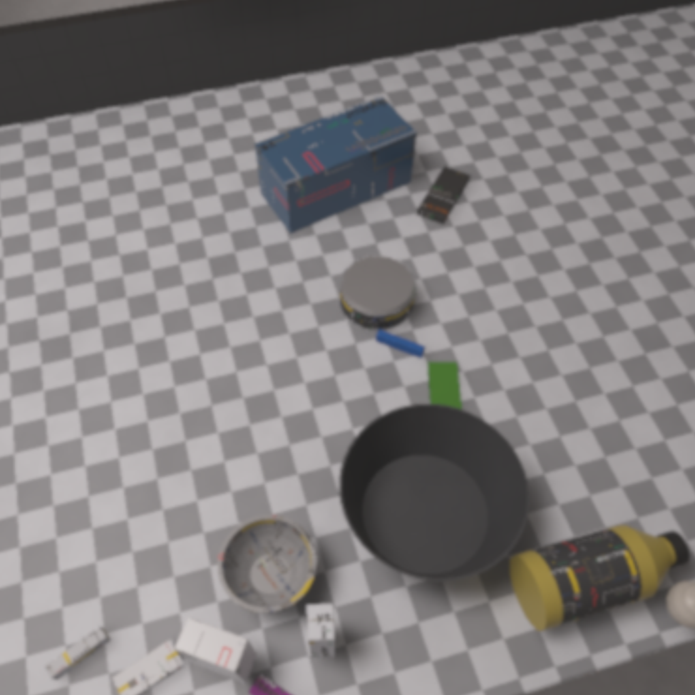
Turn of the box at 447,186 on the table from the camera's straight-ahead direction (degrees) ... 25 degrees
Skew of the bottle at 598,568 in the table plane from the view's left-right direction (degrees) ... 17 degrees
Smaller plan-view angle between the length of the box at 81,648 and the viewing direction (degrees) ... 49 degrees
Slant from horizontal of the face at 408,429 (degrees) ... 72 degrees
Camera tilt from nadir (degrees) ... 34 degrees
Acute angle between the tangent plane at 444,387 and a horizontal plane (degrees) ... 0 degrees
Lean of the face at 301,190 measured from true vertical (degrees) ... 1 degree
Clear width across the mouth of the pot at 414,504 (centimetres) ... 16.1 cm
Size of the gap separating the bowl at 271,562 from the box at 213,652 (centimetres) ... 2.5 cm
